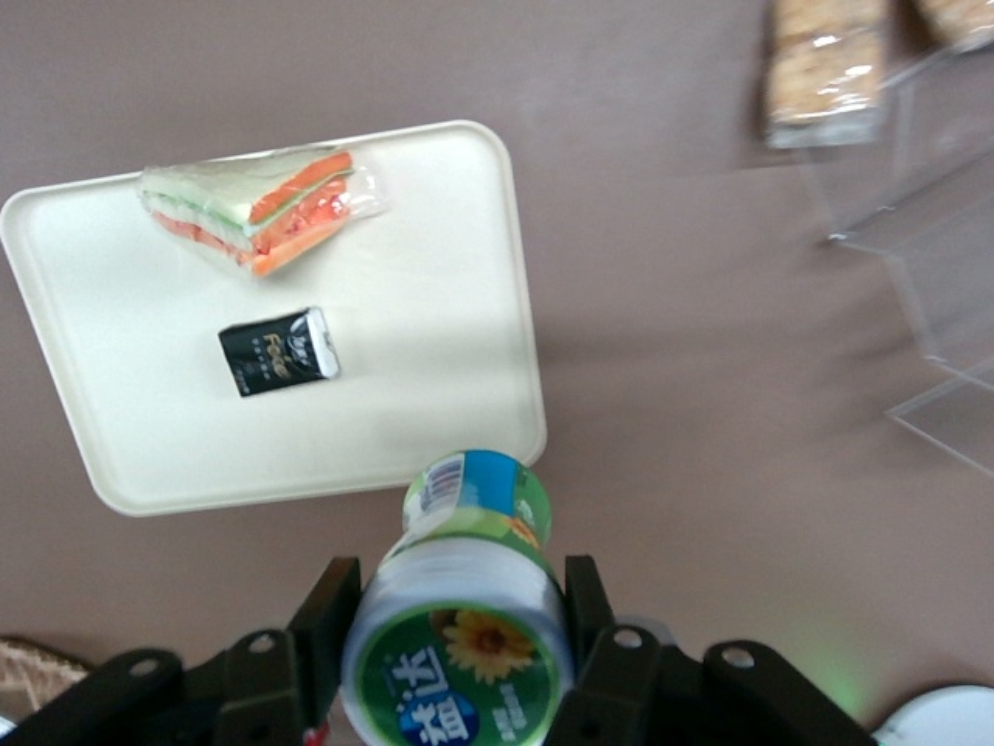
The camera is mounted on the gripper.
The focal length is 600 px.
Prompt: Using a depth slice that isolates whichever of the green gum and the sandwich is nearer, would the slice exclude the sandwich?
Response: yes

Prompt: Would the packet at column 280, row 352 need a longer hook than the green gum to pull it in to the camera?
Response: yes

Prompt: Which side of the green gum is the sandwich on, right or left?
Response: left

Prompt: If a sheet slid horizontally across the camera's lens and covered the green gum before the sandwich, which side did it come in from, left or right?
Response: right

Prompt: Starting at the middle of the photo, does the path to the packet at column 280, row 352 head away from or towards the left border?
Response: towards

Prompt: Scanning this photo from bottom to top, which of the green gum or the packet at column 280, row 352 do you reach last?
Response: the packet

